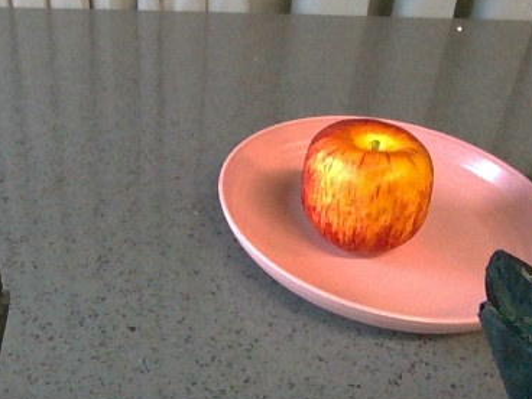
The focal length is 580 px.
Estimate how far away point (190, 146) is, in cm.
44.4
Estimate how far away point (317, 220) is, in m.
0.32
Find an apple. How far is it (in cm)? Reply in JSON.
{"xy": [366, 172], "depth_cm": 29.1}
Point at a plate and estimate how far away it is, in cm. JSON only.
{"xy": [424, 285], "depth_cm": 30.8}
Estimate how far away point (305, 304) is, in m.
0.30
